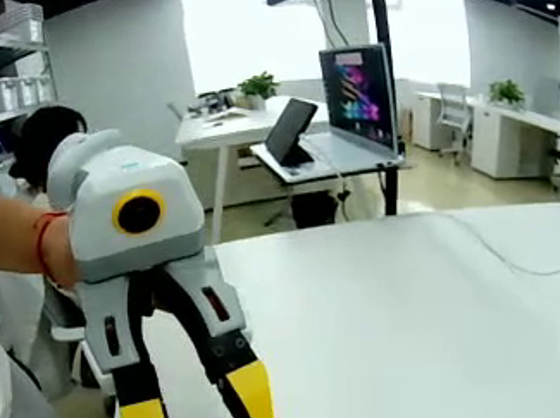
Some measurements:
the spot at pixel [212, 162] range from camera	268.1 cm
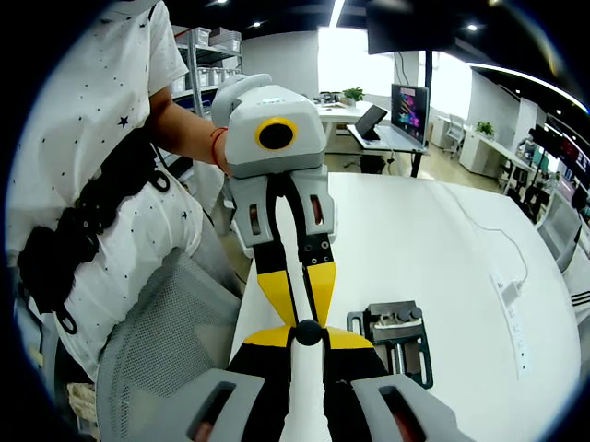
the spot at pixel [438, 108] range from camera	274.4 cm
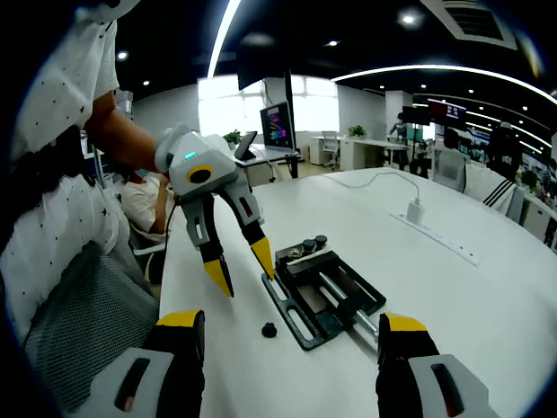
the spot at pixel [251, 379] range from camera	14.2 cm
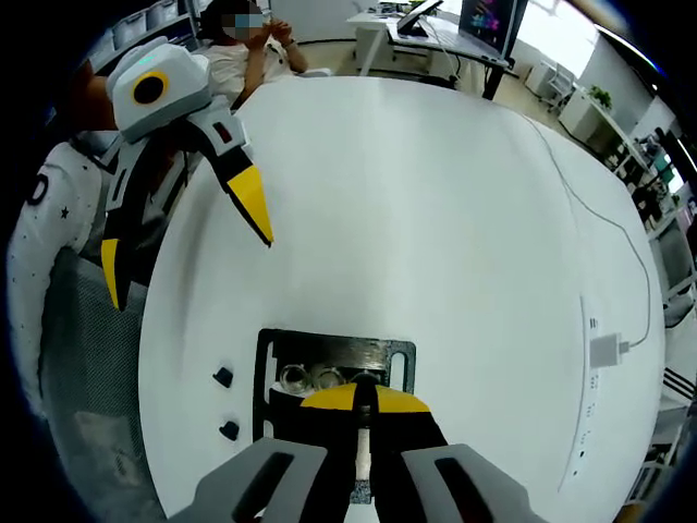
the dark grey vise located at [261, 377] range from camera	17.7 cm
